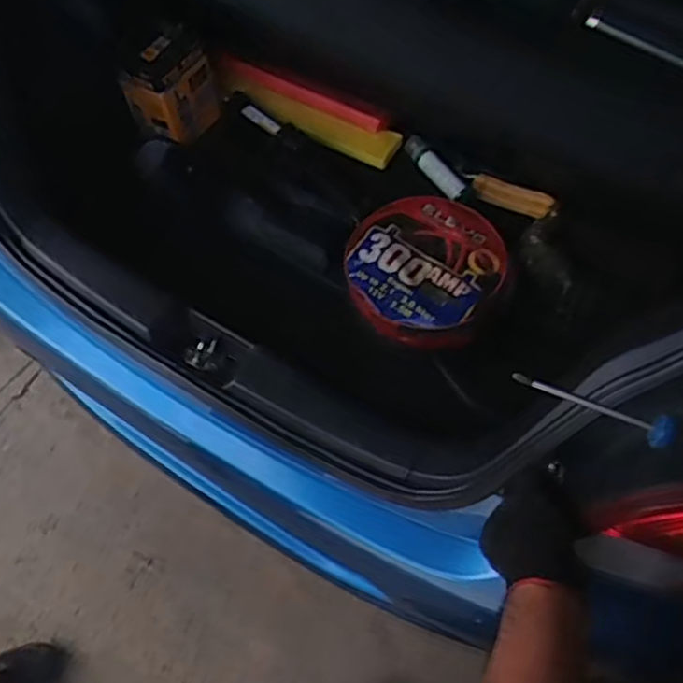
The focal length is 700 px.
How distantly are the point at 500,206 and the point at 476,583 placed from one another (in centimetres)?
70.2

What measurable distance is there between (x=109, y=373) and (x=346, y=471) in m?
0.33

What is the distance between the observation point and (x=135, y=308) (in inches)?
34.74

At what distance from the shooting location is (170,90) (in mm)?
1170

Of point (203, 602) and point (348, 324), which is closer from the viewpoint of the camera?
point (348, 324)

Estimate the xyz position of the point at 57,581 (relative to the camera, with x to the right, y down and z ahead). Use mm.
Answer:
(-581, 491, 1469)

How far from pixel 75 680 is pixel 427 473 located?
1.00 metres

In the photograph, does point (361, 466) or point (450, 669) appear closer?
point (361, 466)

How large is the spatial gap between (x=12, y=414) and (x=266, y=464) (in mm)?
1021

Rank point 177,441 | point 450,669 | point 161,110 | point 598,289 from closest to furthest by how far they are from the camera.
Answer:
point 177,441 → point 598,289 → point 161,110 → point 450,669

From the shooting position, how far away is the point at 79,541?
1494mm

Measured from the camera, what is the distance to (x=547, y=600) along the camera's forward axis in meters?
0.52

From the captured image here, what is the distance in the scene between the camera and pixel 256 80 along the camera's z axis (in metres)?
1.25

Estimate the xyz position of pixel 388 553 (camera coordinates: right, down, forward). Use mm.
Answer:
(53, 237, 784)

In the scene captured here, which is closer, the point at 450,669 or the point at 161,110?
the point at 161,110

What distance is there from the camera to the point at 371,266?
1025mm

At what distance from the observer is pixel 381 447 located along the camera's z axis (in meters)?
0.79

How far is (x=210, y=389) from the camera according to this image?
842mm

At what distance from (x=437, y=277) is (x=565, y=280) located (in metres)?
0.21

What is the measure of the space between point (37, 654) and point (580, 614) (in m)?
1.19

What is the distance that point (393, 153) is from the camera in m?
1.24

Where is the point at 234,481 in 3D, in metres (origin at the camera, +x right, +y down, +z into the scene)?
(-0.133, 0.176, 0.889)

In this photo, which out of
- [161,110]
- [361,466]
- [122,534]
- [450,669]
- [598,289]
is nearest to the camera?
[361,466]
